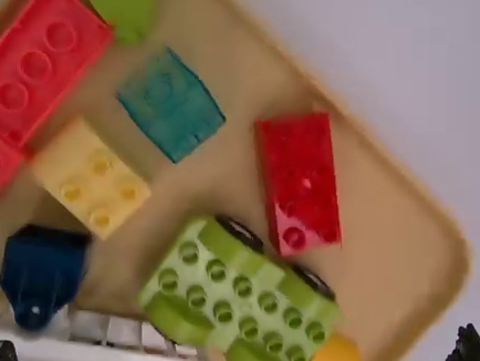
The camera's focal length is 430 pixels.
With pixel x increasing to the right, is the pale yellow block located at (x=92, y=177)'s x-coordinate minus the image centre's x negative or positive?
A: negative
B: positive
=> A
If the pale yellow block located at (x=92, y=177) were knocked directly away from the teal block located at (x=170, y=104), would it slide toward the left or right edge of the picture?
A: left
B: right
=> A
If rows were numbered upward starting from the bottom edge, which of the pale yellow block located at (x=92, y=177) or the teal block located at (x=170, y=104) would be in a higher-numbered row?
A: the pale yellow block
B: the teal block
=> B
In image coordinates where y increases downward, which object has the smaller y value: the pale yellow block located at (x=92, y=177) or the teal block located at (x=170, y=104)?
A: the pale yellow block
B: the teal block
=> B
